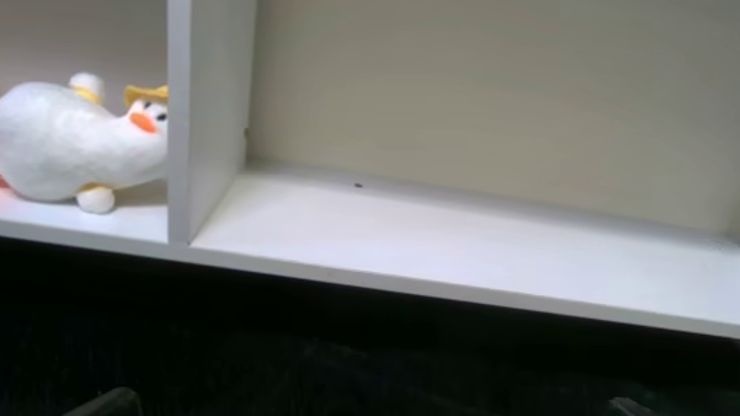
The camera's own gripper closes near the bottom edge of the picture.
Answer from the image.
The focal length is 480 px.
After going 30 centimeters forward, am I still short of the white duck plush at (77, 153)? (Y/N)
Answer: N
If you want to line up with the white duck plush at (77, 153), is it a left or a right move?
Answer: left
